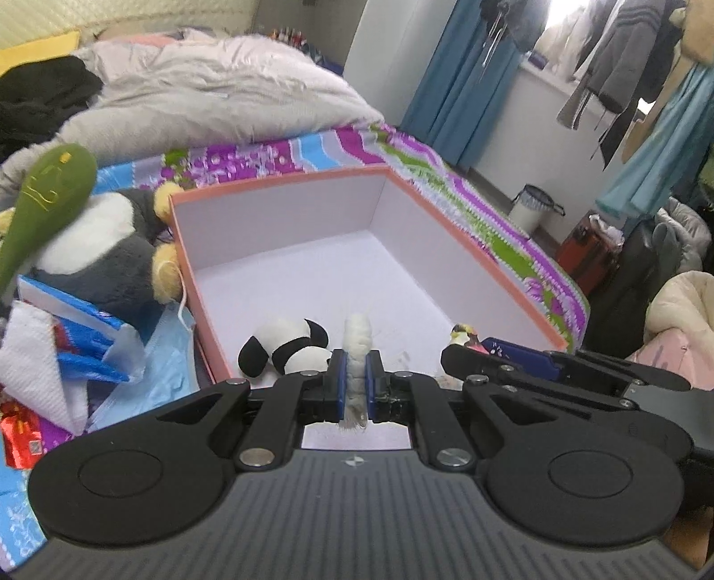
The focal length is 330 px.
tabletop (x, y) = Not in frame.
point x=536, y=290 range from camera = 56.4 centimeters.
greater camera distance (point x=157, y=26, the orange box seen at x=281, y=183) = Point x=157, y=26.
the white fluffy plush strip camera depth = 15.6 centimeters.
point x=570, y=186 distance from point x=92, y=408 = 235.1 centimeters.
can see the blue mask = YES.
